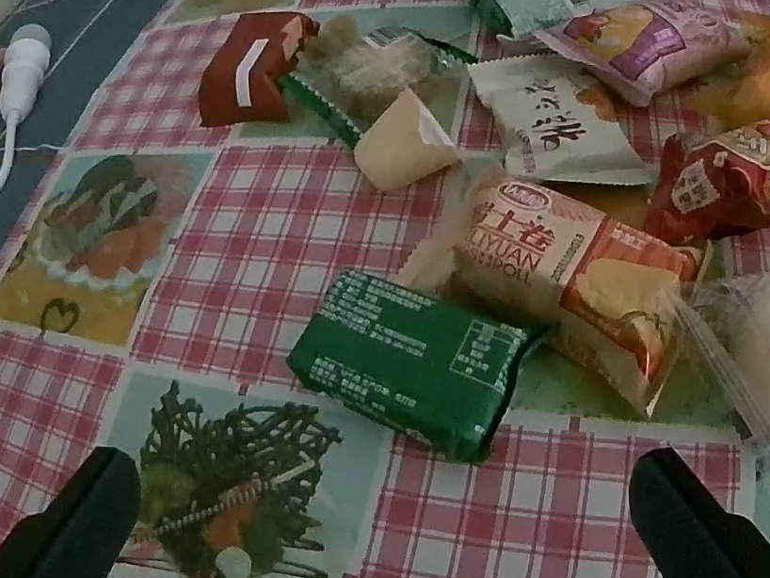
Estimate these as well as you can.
| width of the green packet at (418, 364) in scene | 4.3 centimeters |
| length estimate for the green packet at (418, 364) | 7.1 centimeters |
| depth of the red wrapper at (768, 173) | 16.0 centimeters |
| measured depth of the green packet at (418, 364) | 18.1 centimeters |
